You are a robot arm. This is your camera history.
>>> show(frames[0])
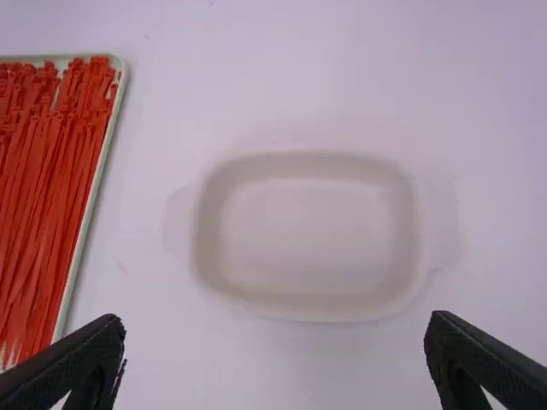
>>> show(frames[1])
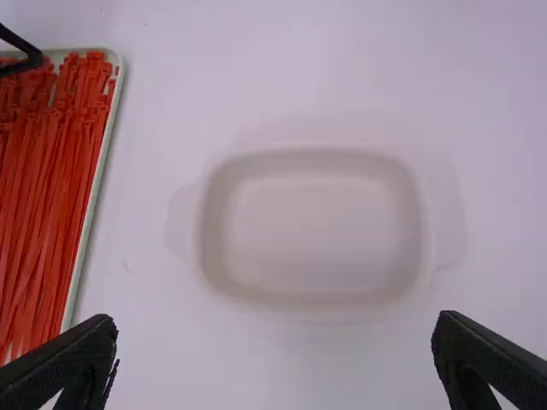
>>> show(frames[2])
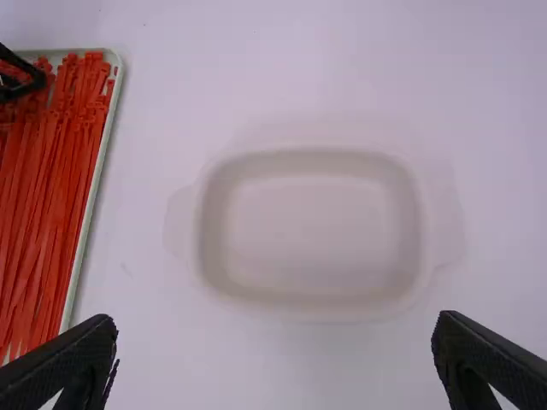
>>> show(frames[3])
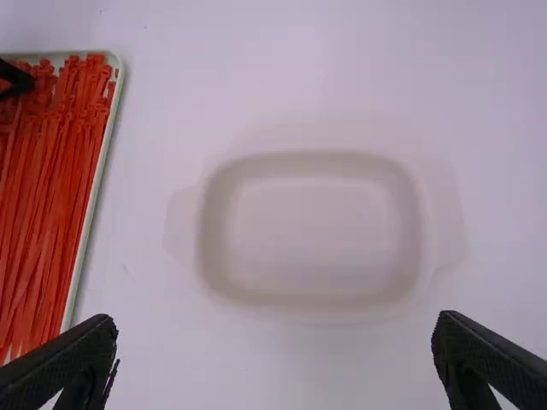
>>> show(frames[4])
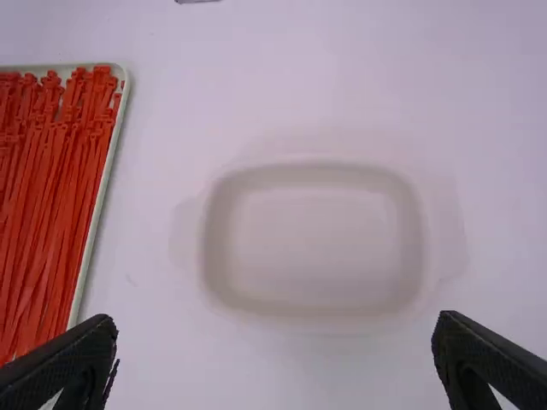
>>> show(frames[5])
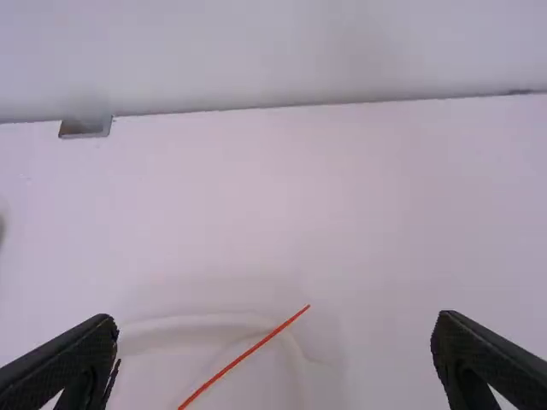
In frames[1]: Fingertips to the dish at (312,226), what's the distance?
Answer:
0.217 meters
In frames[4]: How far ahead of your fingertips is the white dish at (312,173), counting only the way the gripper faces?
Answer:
0.223 meters
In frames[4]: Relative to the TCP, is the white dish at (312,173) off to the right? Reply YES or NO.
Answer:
YES
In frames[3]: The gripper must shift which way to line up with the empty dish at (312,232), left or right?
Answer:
Right
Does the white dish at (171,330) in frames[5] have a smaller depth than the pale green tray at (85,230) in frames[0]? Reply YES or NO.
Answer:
YES
